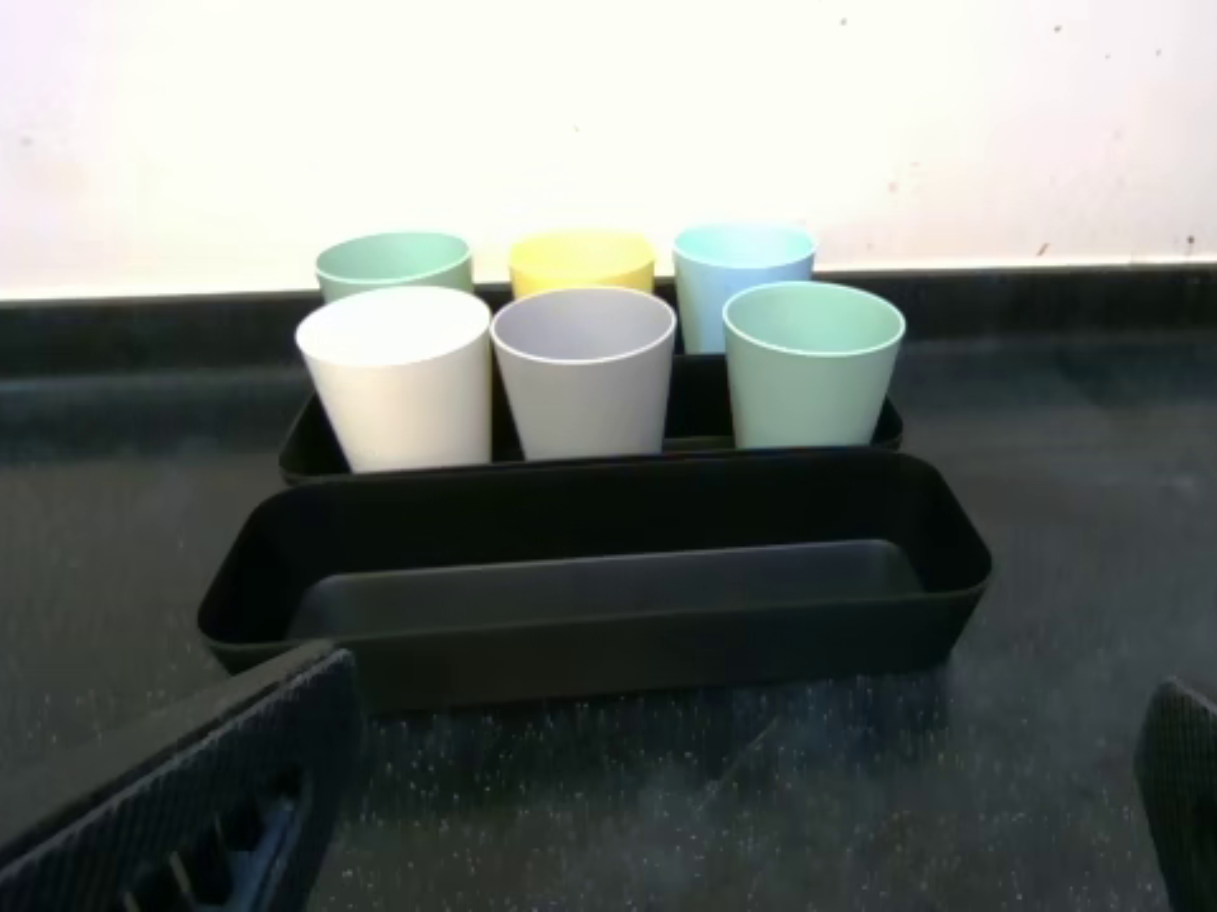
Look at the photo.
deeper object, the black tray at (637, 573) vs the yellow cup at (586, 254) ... The yellow cup.
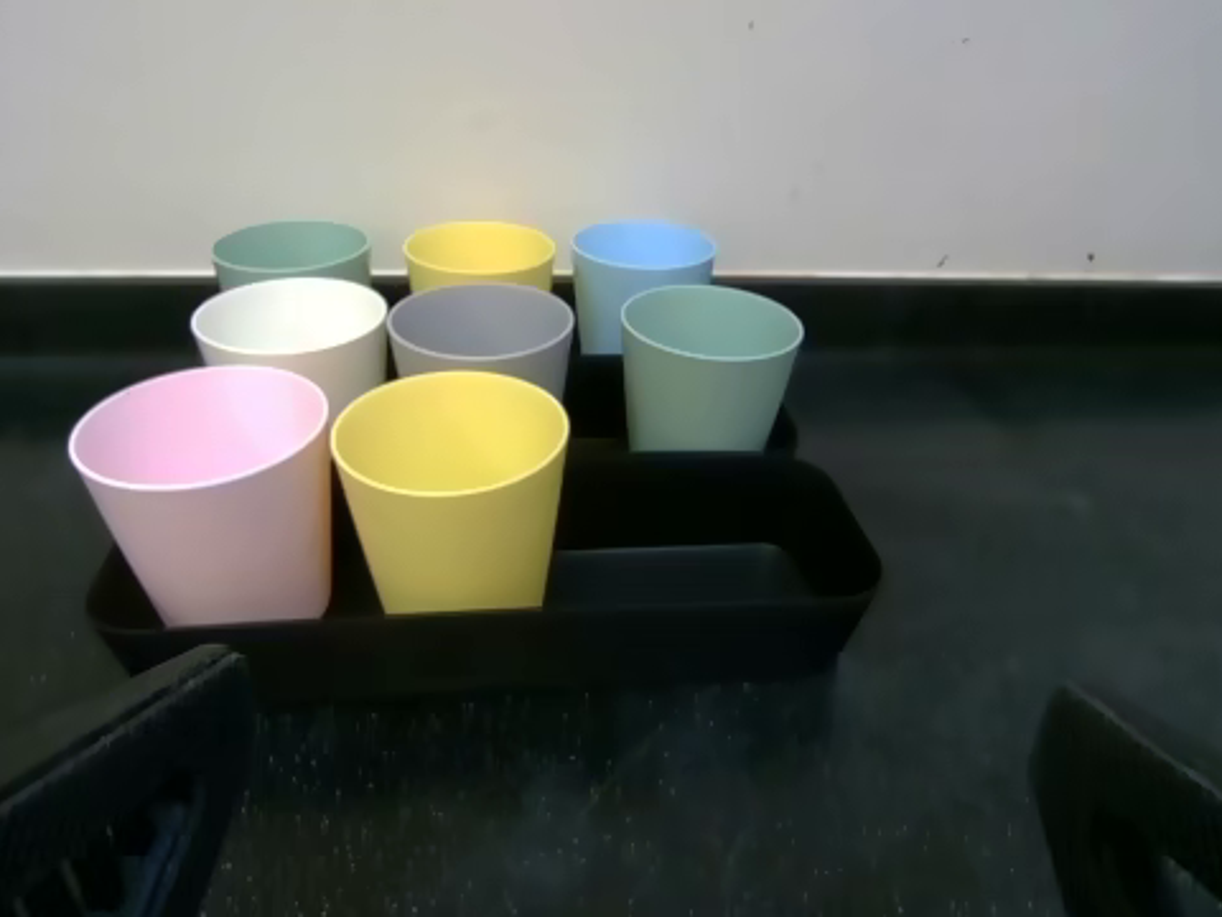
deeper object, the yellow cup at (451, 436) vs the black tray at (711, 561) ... The black tray.
